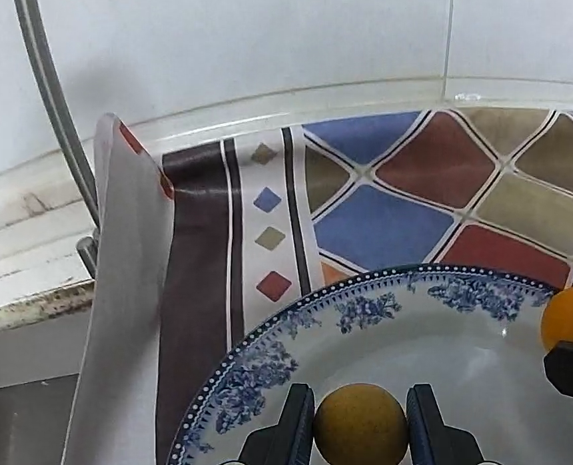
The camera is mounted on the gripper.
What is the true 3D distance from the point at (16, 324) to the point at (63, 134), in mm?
160 mm
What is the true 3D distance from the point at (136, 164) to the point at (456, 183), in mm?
203 mm
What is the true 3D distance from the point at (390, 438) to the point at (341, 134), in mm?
196 mm
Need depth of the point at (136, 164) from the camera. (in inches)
8.4 in
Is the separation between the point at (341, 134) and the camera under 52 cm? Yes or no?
Yes
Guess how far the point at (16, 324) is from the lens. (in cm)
23.9 cm
